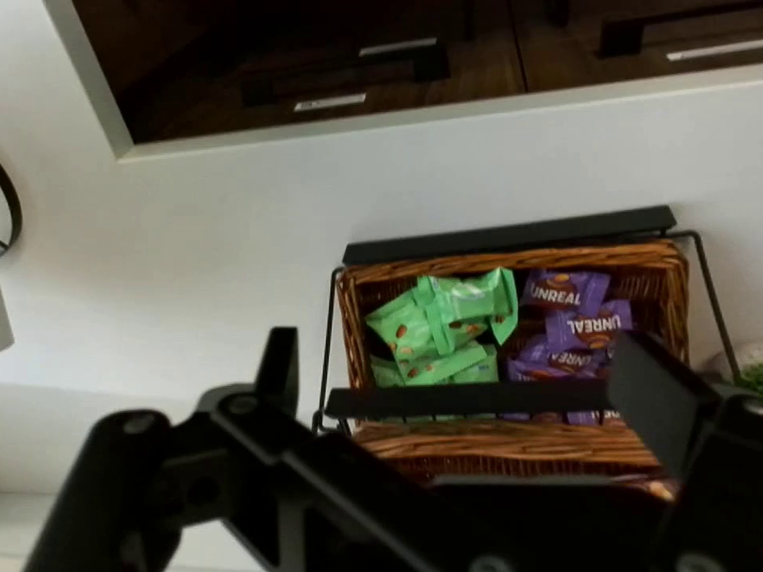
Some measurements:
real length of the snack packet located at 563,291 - 7 cm.
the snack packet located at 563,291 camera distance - 52 cm.
